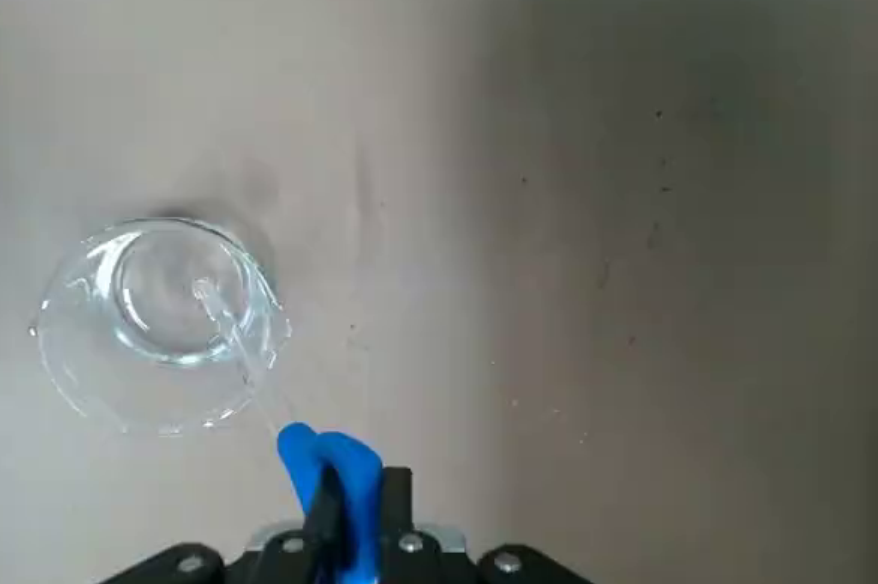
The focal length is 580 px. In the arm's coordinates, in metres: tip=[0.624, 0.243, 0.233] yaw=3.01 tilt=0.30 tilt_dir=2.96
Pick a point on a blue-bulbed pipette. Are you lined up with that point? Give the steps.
Blue-bulbed pipette: at (325, 457)
Where the gripper would land: (284, 333)
Error right in the image ≈ -0.012 m, ignoring height (the point only appears right of the landing spot because of the viewpoint)
Error up in the image ≈ 0.012 m, ignoring height (the point only appears below the landing spot because of the viewpoint)
Image right, in the arm's axes = (cos(yaw), sin(yaw)) = (cos(3.01), sin(3.01)) = (-0.991, 0.131)
Image up, in the arm's axes = (-sin(yaw), cos(yaw)) = (-0.131, -0.991)
Move = error right × image right + error up × image up = -0.012 × (-0.991, 0.131) + 0.012 × (-0.131, -0.991) = (0.010, -0.013) m
Goal = tip + move = (0.624, 0.243) + (0.010, -0.013) = (0.634, 0.230) m
Length of the move = √(0.010² + (-0.013)²) = 0.016 m
Lined up (within 0.02 m)? 0.016 < 0.02, so yes
